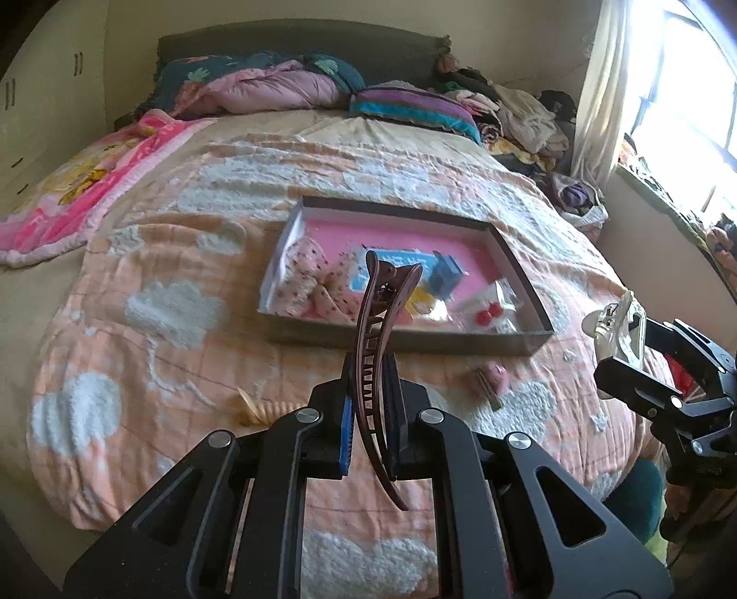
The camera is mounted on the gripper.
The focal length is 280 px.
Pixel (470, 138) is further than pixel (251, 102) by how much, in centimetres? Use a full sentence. The extra depth of pixel (470, 138) over pixel (251, 102) is 16.3cm.
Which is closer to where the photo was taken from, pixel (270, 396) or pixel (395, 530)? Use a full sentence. Comparing pixel (270, 396) with pixel (395, 530), the nearer to the camera is pixel (395, 530).
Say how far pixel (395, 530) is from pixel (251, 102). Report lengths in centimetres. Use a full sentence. Pixel (395, 530) and pixel (251, 102) are 139.9cm apart.
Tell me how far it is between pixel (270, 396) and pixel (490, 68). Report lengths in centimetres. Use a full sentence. As the crow flies, pixel (270, 396) to pixel (490, 68) is 251.1cm.
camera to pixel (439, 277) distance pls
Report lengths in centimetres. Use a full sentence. In camera coordinates, pixel (439, 277) has a depth of 31.2cm.
